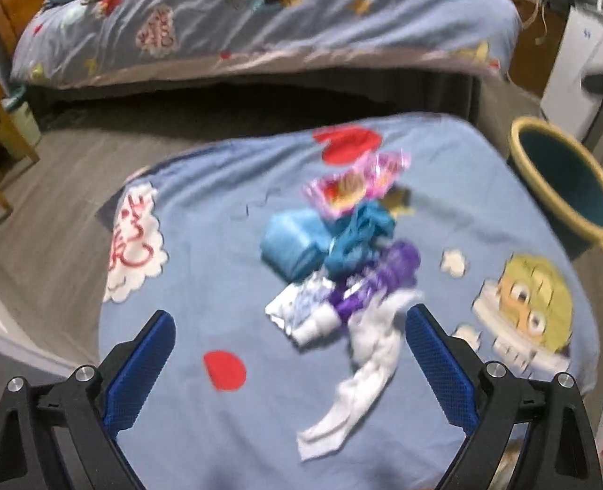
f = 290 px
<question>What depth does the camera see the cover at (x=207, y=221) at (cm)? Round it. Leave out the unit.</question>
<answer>29</answer>
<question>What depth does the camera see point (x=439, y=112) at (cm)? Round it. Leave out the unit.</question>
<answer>51</answer>
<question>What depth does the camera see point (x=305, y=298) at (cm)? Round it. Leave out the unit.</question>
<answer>24</answer>
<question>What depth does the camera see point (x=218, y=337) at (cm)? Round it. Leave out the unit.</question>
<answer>23</answer>
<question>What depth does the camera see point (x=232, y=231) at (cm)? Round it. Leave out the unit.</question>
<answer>29</answer>
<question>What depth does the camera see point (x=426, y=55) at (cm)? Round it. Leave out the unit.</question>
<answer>36</answer>
